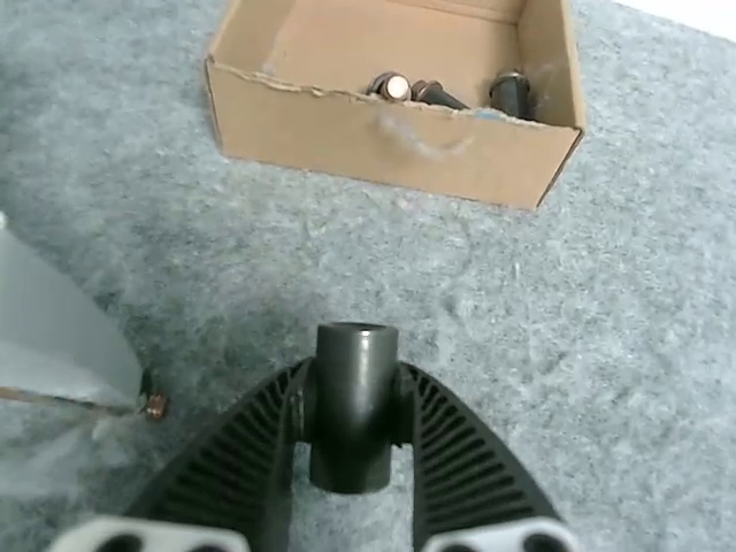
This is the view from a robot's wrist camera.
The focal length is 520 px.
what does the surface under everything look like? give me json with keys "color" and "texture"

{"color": "grey", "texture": "mottled, felt-like"}

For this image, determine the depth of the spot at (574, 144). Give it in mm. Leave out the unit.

211

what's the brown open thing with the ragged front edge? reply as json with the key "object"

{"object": "cardboard box"}

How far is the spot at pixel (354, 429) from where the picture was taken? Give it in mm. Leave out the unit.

117

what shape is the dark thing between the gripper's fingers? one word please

cylinder

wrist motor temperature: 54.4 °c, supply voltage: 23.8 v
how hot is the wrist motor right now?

the wrist motor is at 54.4 °c.

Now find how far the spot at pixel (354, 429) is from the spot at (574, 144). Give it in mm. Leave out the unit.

154

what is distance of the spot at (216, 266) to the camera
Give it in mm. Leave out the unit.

205

